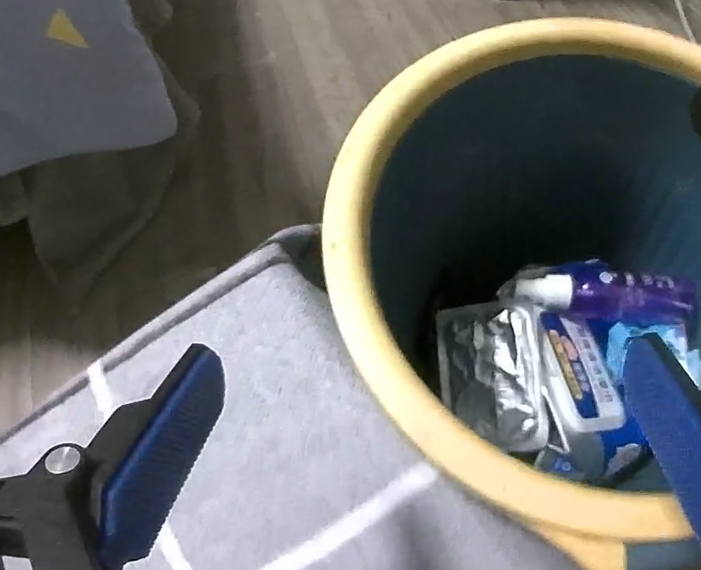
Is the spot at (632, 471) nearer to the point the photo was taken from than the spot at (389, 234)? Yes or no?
No.
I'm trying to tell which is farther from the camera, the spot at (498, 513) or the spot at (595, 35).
The spot at (595, 35).
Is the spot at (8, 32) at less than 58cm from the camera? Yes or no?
Yes.
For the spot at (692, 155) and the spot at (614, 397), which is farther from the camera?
The spot at (614, 397).
